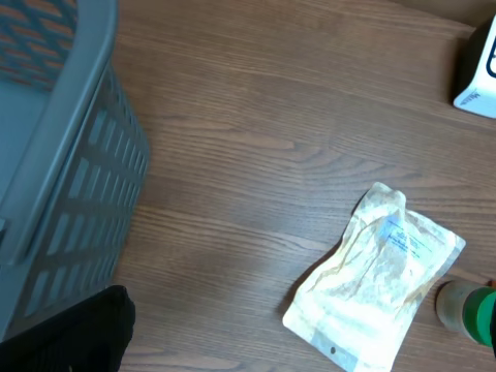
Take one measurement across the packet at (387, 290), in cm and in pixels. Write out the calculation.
Actual span: about 12.3 cm
Opposite edges: (334, 253), (416, 311)
Apparent span = sqrt((416 - 334)^2 + (311 - 253)^2) = 100 px
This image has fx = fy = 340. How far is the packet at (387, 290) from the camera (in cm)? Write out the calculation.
Depth = focal length * actual span / apparent span = 340 * 12.3 / 100 = 41.8 cm
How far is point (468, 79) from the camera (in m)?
0.461
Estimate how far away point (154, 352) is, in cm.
39.6
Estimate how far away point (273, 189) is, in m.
0.443
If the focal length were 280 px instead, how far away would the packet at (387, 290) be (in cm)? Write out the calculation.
Depth = focal length * actual span / apparent span = 280 * 12.3 / 100 = 34.4 cm
